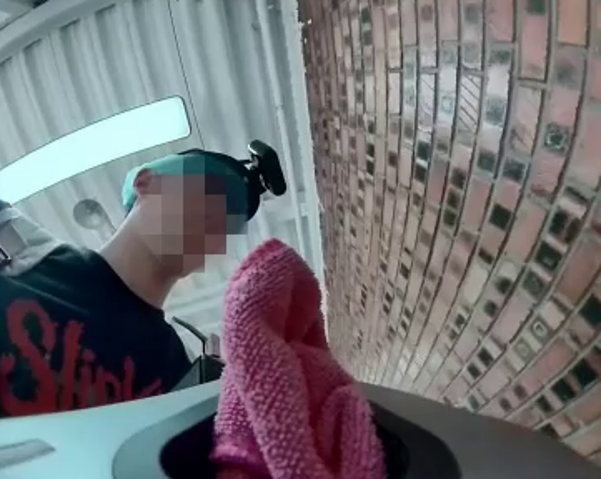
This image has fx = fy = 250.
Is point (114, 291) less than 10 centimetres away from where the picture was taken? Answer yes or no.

no

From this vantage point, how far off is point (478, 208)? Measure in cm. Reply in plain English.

Close to 48.0 centimetres.

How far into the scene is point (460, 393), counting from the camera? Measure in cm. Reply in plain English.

I'd say 63.8 centimetres.

